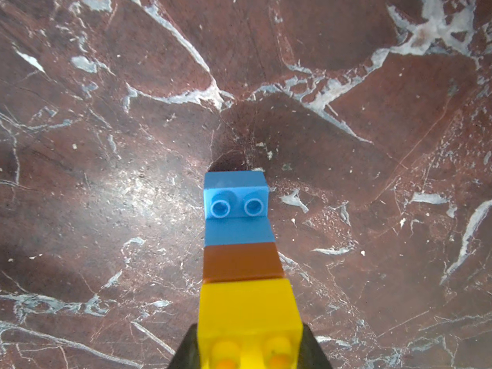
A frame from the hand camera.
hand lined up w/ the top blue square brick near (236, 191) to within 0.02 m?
No

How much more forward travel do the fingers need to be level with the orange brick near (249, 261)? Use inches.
Approximately 0.6 in

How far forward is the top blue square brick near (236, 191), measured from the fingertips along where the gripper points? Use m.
Approximately 0.048 m

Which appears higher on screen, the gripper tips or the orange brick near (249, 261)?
The orange brick near (249, 261)

